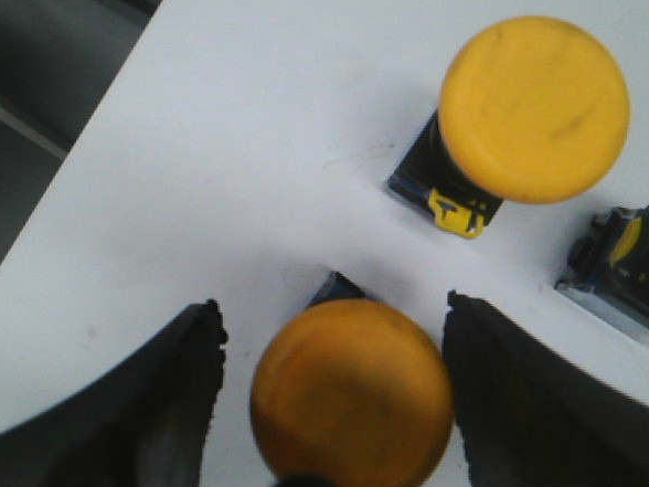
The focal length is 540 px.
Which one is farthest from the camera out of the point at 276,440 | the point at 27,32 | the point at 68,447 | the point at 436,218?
the point at 27,32

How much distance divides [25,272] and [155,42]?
0.085 meters

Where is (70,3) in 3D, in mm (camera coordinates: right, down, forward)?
(-428, -404, 911)

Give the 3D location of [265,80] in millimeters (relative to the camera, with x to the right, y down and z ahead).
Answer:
(-20, -55, 182)

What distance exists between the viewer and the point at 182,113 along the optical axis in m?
0.180

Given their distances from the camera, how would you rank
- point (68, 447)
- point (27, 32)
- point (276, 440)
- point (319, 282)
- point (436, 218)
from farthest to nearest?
point (27, 32) → point (319, 282) → point (436, 218) → point (276, 440) → point (68, 447)

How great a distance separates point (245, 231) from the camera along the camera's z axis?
0.179m

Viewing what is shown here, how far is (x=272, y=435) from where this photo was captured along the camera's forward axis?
102mm

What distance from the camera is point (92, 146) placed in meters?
0.178

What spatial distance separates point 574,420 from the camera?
68 millimetres

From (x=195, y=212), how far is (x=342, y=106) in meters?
0.061

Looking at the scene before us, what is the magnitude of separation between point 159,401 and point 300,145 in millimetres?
118

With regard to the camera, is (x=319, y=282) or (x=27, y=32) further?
(x=27, y=32)

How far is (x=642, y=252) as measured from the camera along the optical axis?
0.475 ft

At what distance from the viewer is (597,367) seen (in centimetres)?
18.3

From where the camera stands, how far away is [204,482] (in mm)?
175

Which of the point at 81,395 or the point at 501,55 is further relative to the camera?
the point at 501,55

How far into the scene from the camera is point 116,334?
0.175m

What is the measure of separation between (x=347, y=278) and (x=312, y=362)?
0.064 meters

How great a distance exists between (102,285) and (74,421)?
0.371 feet

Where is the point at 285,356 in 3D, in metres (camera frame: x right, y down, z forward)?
(-0.007, 0.021, 0.103)

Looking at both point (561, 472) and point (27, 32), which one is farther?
point (27, 32)

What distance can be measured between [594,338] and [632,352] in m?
0.014
